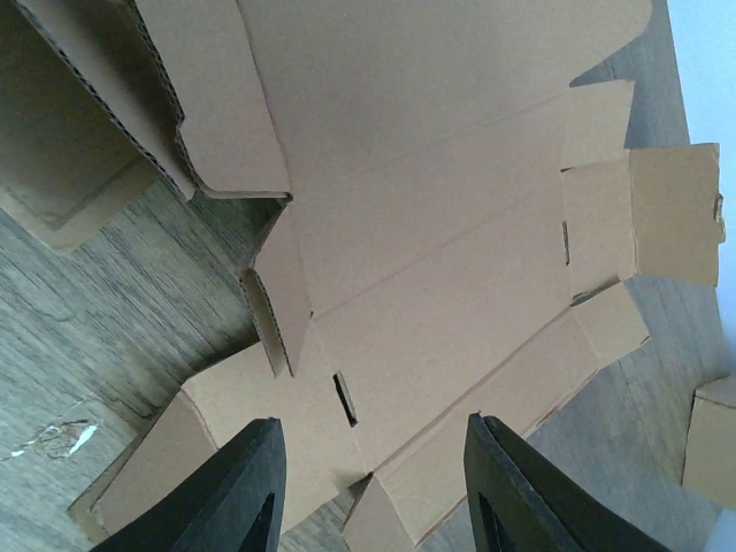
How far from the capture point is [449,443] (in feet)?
0.791

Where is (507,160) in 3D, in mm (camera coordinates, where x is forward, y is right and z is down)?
(227, 68, -60)

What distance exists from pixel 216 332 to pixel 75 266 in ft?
0.173

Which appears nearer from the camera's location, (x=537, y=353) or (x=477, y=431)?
(x=477, y=431)

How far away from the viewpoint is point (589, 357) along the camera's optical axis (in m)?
0.299

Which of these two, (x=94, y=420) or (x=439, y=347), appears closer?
(x=94, y=420)

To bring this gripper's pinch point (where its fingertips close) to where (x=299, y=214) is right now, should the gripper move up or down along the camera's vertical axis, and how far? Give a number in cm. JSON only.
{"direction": "up", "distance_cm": 5.8}

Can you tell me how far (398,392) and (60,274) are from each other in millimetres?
147

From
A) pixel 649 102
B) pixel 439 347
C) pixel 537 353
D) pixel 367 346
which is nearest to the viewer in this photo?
pixel 367 346

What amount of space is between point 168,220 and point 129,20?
68 millimetres

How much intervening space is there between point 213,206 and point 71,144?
58 millimetres

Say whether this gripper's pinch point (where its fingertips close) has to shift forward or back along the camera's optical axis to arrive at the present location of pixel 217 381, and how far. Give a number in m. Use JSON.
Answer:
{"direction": "forward", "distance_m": 0.071}

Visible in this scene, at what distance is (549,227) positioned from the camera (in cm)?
27.1

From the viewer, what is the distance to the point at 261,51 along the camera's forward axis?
0.136 m

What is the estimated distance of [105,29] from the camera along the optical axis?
0.101m

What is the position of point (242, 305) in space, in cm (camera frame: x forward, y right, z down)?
(17.8, -5.2, 1.0)

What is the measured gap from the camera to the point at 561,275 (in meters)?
0.291

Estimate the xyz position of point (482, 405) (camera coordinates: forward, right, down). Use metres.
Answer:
(0.256, 0.062, 0.071)

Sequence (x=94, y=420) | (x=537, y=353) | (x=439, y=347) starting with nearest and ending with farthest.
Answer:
(x=94, y=420)
(x=439, y=347)
(x=537, y=353)

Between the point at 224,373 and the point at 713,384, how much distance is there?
51.9 cm

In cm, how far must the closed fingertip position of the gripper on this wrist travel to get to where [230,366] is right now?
9.0

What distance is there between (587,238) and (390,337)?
163mm

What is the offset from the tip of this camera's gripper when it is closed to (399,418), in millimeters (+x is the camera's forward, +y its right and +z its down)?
(127, 13, 33)

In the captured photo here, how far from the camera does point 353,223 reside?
0.178 m

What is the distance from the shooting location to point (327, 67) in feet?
0.497

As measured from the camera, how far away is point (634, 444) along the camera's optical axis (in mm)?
393

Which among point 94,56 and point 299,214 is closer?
point 94,56
